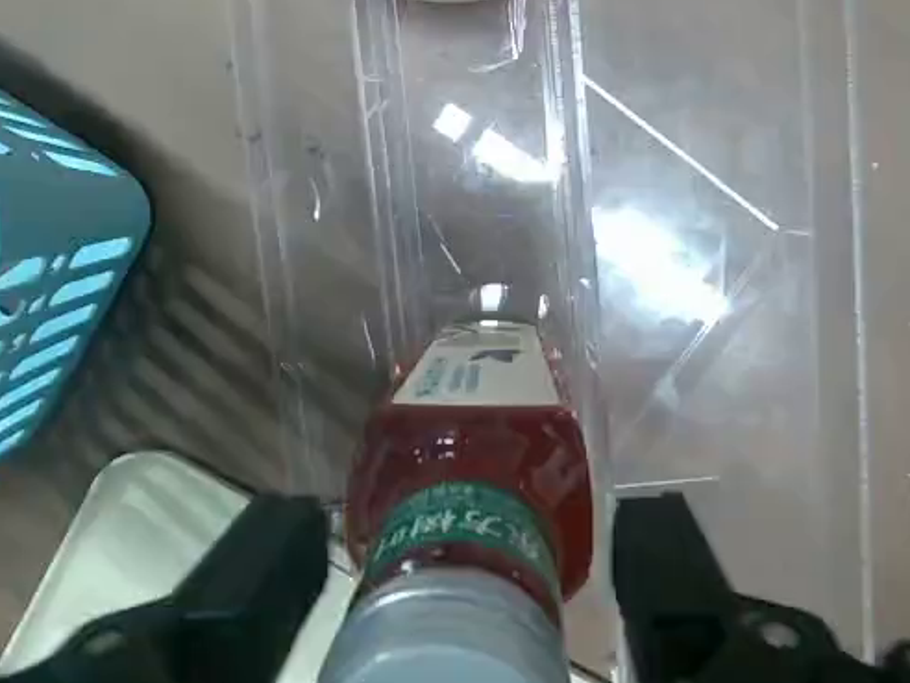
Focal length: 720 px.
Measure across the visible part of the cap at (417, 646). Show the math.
Real size ≈ 3.6 cm
Opposite edges: (332, 646), (563, 646)
Size in pixels = 563 − 332 = 231 px
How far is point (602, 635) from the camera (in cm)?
39.7
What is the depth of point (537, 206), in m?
0.369
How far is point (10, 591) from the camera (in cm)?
39.9
